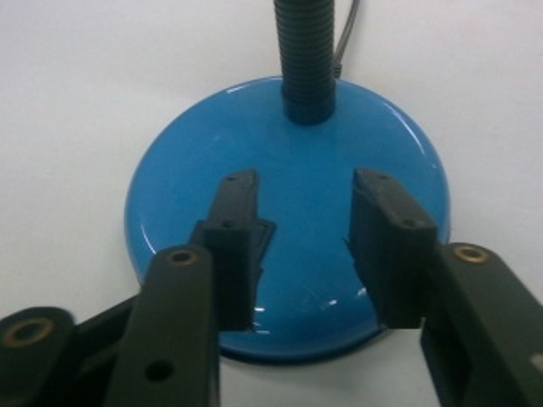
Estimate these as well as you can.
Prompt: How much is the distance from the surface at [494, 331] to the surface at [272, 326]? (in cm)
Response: 8.0 cm

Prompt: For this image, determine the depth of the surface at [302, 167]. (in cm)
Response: 15.3 cm

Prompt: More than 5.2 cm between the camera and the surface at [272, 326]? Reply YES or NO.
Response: YES

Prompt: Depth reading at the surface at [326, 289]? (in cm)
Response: 12.5 cm

